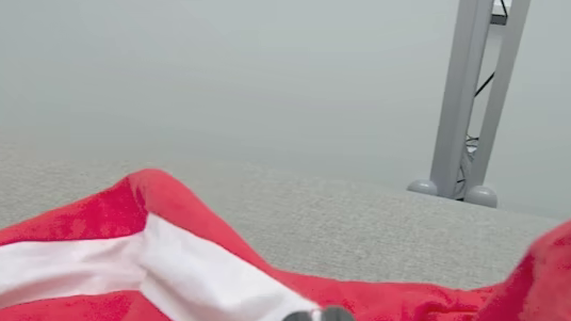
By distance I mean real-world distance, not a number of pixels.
Straight-line distance, the spot at pixel [295, 195] to the spot at pixel [12, 51]: 62.5 centimetres.
From the lens, the spot at pixel [295, 195] is about 36.6 centimetres away.
The spot at pixel [266, 219] lies at roughly 32.9 centimetres from the camera.
